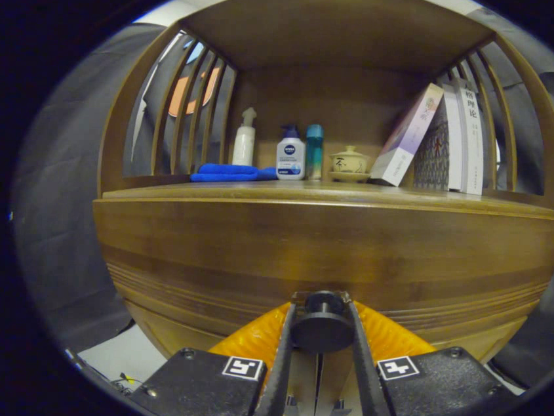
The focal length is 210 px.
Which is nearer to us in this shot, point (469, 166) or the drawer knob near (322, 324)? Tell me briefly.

It looks like the drawer knob near (322, 324) is nearer.

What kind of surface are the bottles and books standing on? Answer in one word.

Shelf

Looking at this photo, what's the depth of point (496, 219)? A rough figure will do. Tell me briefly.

Somewhere near 9 cm.

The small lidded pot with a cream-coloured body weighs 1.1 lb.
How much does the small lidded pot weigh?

1.1 lb

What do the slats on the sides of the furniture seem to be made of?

Wood

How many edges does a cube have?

12 edges

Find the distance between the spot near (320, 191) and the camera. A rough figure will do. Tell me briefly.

About 13 cm from the camera.

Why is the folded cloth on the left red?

The folded cloth on the left is blue, not red.

